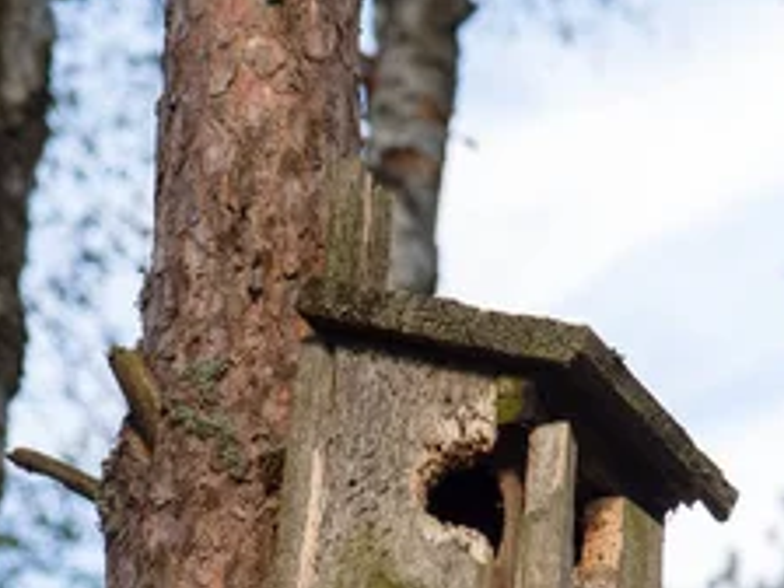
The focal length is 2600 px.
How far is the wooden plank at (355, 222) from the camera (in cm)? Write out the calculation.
Edges: (359, 157), (348, 285)
True span ≈ 15.0 cm
Apparent span = √((359 − 348)² + (285 − 157)²) = 128 px
Distance = focal length × true span ÷ apparent span = 2600 × 15.0 ÷ 128 = 304.7 cm
